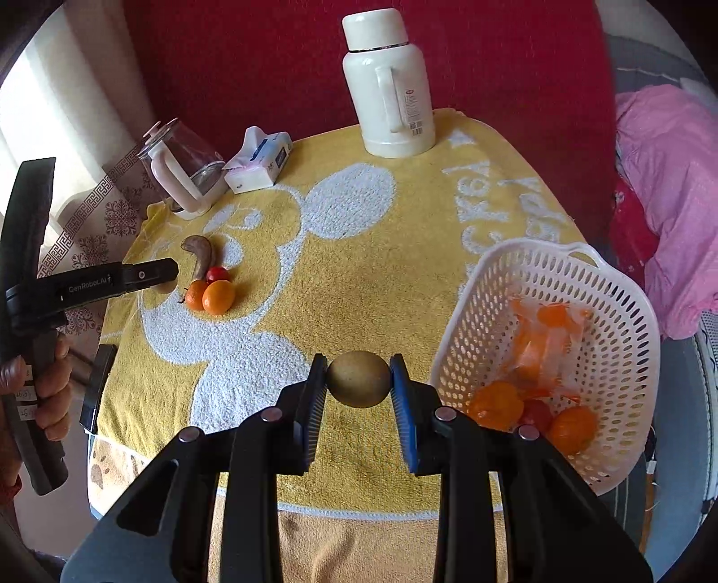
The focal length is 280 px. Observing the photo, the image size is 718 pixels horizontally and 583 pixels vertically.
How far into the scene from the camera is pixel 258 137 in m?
0.446

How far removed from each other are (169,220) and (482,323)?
0.632m

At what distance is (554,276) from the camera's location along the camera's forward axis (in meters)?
0.183

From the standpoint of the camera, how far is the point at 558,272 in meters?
0.179

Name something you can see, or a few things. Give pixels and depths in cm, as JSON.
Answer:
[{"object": "red fruit", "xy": [536, 415], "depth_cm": 15.5}, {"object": "orange plastic wrapper", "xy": [545, 332], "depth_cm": 16.0}, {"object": "tilted white basket", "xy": [539, 251], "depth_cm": 18.0}]

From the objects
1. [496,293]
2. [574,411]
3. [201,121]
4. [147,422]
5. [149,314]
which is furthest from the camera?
[201,121]

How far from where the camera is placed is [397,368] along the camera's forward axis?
0.360 ft

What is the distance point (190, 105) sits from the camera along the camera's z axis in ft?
2.349

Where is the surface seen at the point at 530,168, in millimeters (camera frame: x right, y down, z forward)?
(272, -196, 336)

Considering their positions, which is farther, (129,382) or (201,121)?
(201,121)

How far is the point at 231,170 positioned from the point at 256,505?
511 millimetres

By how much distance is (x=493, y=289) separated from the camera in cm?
19.5

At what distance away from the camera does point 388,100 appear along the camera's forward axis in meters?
0.292

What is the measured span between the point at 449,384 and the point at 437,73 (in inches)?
34.36

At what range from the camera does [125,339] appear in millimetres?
343

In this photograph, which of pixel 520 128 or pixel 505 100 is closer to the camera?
pixel 505 100

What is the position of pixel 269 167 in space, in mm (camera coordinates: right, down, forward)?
(-147, -217, 419)

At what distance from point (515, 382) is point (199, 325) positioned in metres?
0.352
